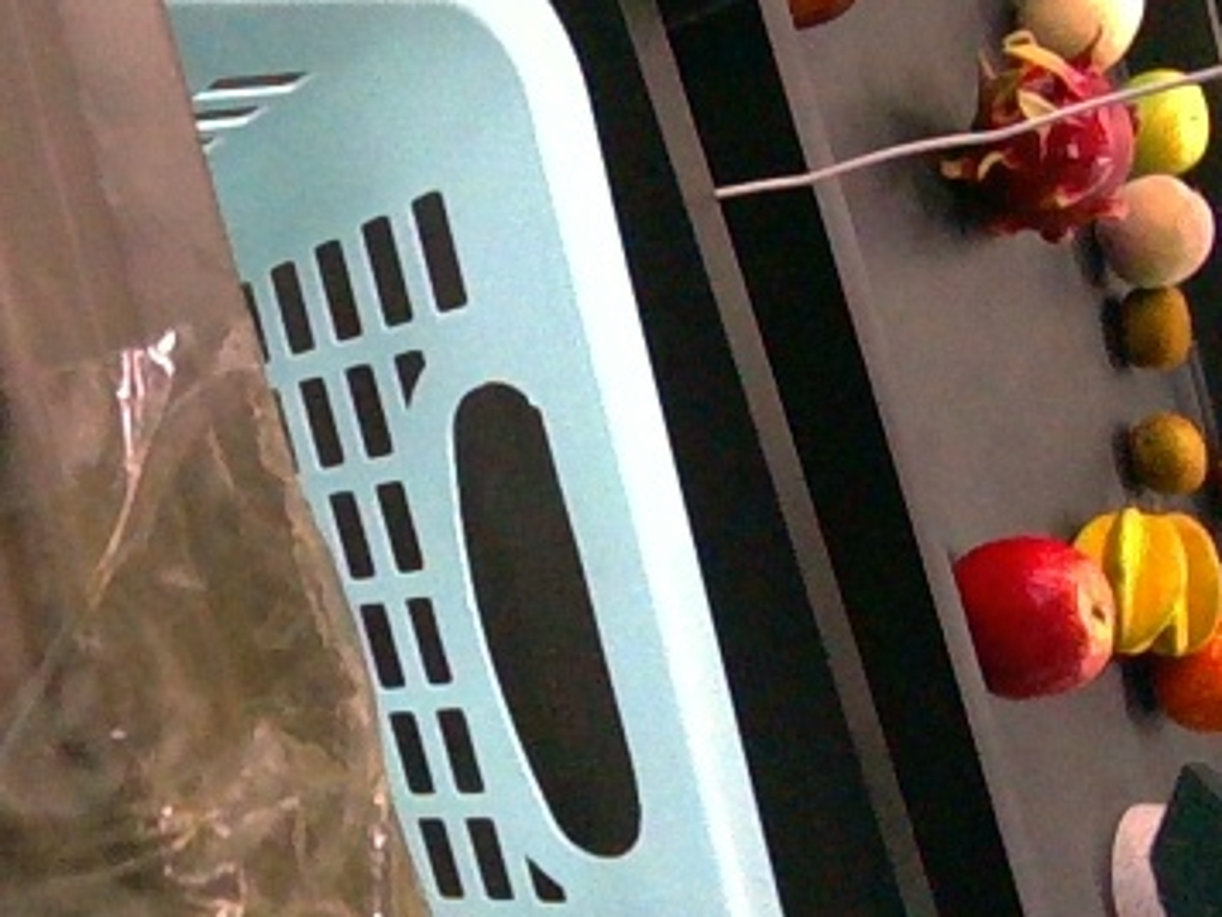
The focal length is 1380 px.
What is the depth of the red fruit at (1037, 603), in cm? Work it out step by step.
Physical size ~ 9.0 cm
Opposite edges: (1021, 537), (1059, 690)
Size in the image = sqrt((1059 - 1021)**2 + (690 - 537)**2) = 158 px
Distance from the camera = focal length * physical size / size in the image = 1380 * 9.0 / 158 = 78.6 cm
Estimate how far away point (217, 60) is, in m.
0.236
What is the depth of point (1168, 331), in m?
1.051
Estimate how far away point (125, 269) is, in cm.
6.5
